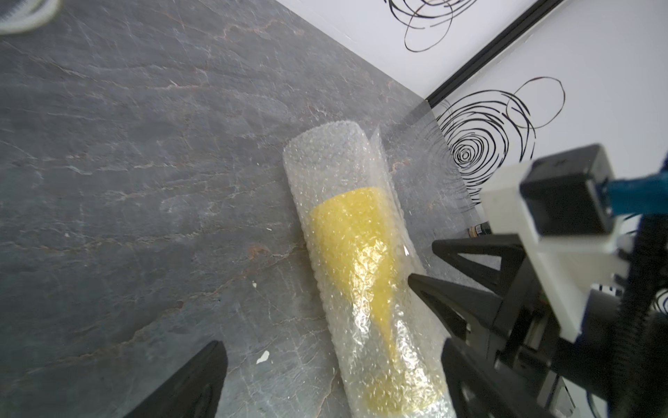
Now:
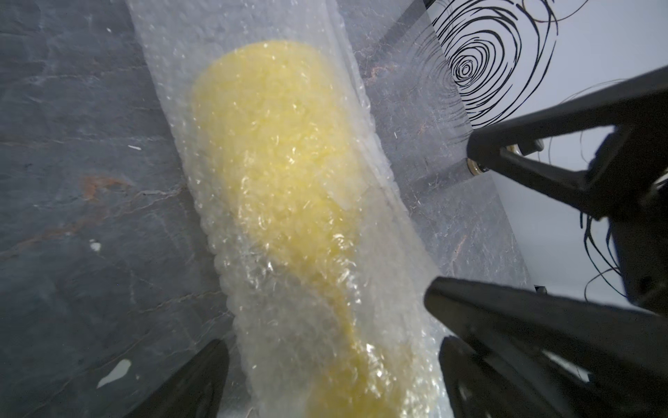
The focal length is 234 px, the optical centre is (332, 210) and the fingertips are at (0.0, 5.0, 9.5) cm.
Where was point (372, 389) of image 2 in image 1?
[409, 380]
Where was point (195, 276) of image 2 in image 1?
[296, 307]
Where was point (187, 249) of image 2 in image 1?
[292, 289]
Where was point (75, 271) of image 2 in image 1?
[247, 297]
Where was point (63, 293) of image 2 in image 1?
[243, 309]
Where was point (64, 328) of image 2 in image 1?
[244, 328]
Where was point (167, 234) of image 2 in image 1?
[283, 280]
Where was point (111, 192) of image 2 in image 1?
[260, 255]
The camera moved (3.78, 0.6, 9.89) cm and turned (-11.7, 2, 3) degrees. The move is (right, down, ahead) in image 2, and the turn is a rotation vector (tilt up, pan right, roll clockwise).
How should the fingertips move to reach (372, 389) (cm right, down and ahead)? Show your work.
Match in image 1: (409, 380)
Lens distortion: small, but non-square pixels can throw off triangulation
Estimated depth ≈ 12.1 cm
Right of the camera ≈ 2.1 cm
Down from the camera ≈ 8.7 cm
From the fingertips = (right, down, depth) - fingertips = (2.1, 8.7, 12.1) - (0.0, 5.0, 9.5) = (2.1, 3.7, 2.6) cm
If I closed now, would that point be between the fingertips? no
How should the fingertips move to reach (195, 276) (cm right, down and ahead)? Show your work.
Match in image 1: (296, 307)
Lens distortion: small
Corrected for the turn = (296, 307) rotated by (11.7, -2, -3) degrees = (294, 257)
Parallax in x = 294 - 195 = 99 px
Pixels from centre = 294 - 332 = -38 px
Depth = (focal length * move right - pixels from centre * move ahead) / parallax = (234 * 3.78 - (-38) * 9.89) / 99 = (884.52 - (-375.82)) / 99 = 1260.34 / 99 = 12.7 cm
Right of the camera ≈ -7.5 cm
Down from the camera ≈ 3.4 cm
From the fingertips = (right, down, depth) - fingertips = (-7.5, 3.4, 12.7) - (0.0, 5.0, 9.5) = (-7.5, -1.6, 3.2) cm
If I closed now, would that point be between the fingertips? no
